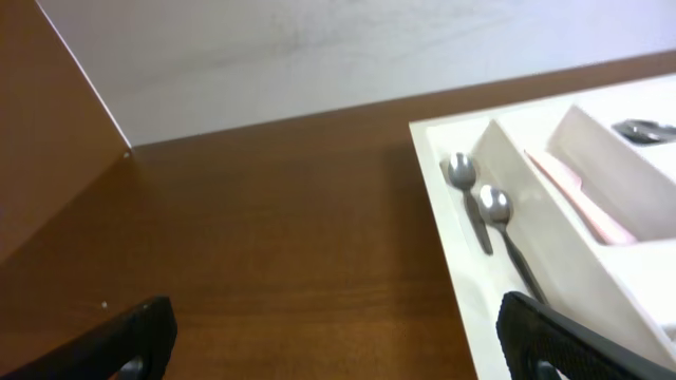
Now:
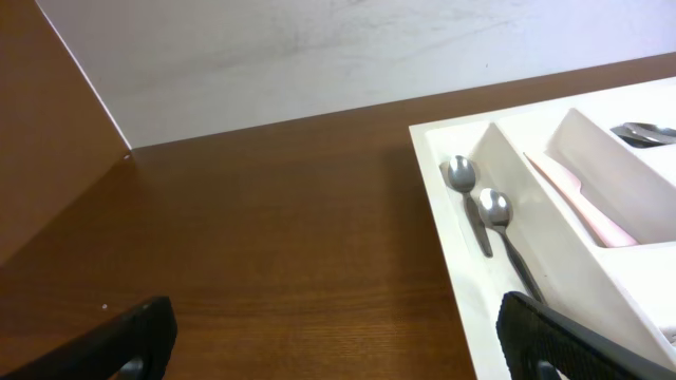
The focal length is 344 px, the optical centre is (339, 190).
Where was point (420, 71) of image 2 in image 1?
[420, 68]
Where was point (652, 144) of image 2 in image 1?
[652, 141]
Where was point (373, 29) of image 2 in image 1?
[373, 26]
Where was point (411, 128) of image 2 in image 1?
[411, 125]
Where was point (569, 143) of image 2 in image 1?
[570, 140]
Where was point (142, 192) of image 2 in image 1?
[141, 191]
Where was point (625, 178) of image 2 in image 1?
[626, 176]
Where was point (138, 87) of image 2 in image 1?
[137, 85]
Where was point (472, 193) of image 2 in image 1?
[472, 191]
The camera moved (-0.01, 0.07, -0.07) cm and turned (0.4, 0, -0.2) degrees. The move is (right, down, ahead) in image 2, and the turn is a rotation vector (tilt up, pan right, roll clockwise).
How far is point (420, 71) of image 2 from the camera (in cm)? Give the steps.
Same point in image 1: (420, 68)
Lens distortion: small
Corrected for the turn = (420, 68) rotated by (-0.4, 0, 0.2) degrees = (420, 71)
Shift in x = 420 − 420 = 0 px, too small to triangulate
Estimated depth ≈ 56.1 cm
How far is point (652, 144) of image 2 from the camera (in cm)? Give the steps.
Same point in image 1: (652, 141)
Lens distortion: small
Corrected for the turn = (652, 141) rotated by (-0.4, 0, 0.2) degrees = (652, 145)
Shift in y = 145 − 144 = 1 px, too small to triangulate
Estimated depth ≈ 32.6 cm
